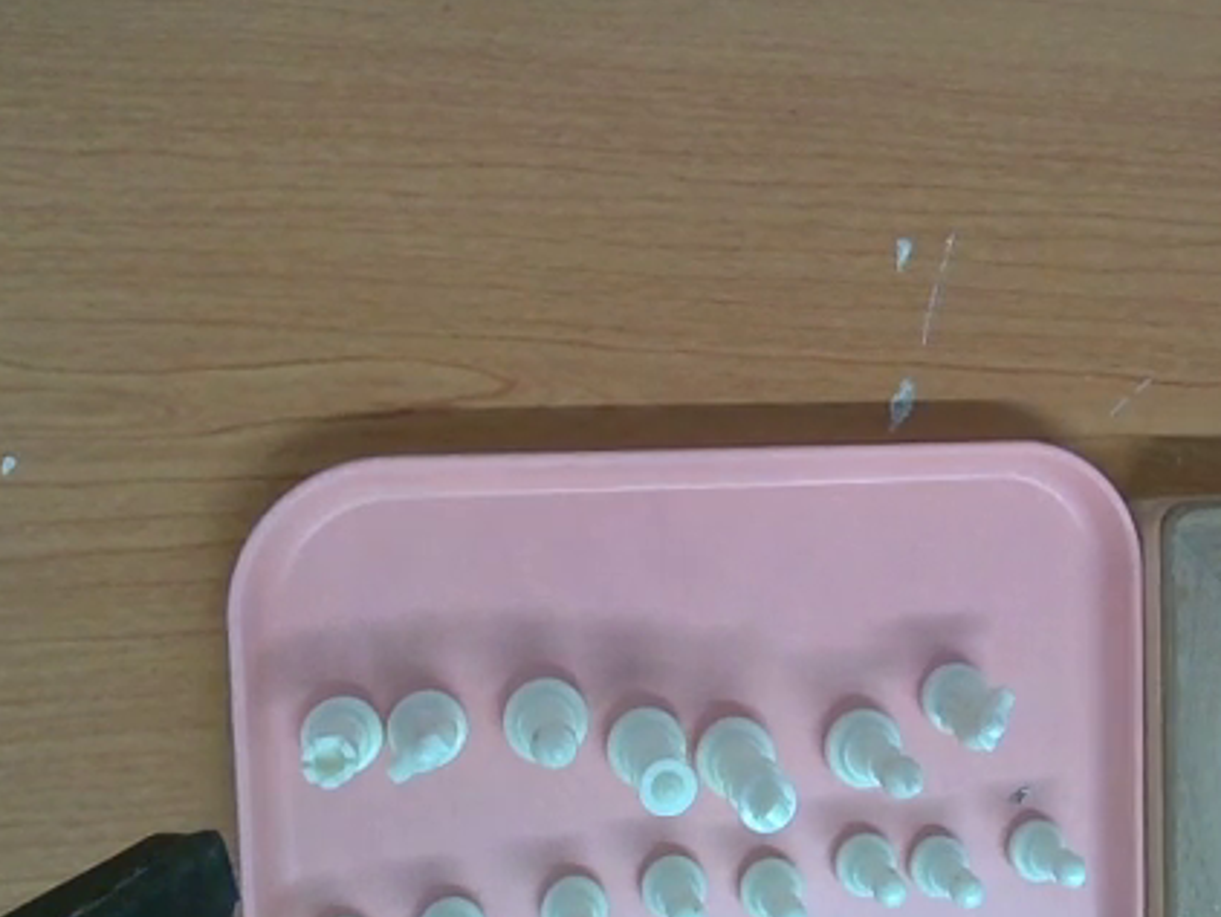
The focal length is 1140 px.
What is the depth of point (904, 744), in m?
0.29
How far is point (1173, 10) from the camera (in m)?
0.30
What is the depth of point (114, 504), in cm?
24.9
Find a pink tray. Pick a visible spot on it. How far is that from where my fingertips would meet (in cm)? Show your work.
Where the fingertips would meet: at (758, 905), depth: about 9.5 cm
Pink tray: at (782, 585), depth: about 28.3 cm
Ahead = object depth - fingertip depth = 28.3 - 9.5 = 18.8 cm
Right of the fingertips: about 0.7 cm
Down from the fingertips: about -1.2 cm
Distance = sqrt(ahead^2 + right^2 + down^2) = sqrt(18.8^2 + 0.7^2 + (-1.2)^2) = 18.9 cm
